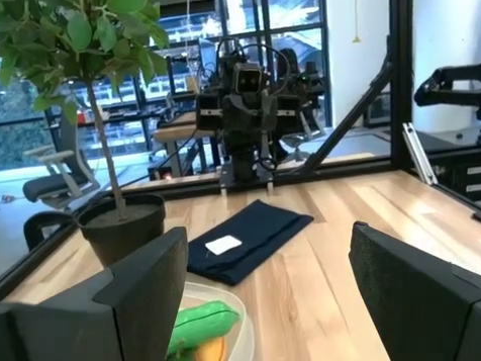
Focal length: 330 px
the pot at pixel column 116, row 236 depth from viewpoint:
41.7 centimetres.
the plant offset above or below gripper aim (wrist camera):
8.1 centimetres up.
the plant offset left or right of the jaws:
19.7 centimetres to the left.
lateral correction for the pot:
16.3 centimetres to the left.
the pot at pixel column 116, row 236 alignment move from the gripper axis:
16.3 centimetres to the left; 15.1 centimetres down.
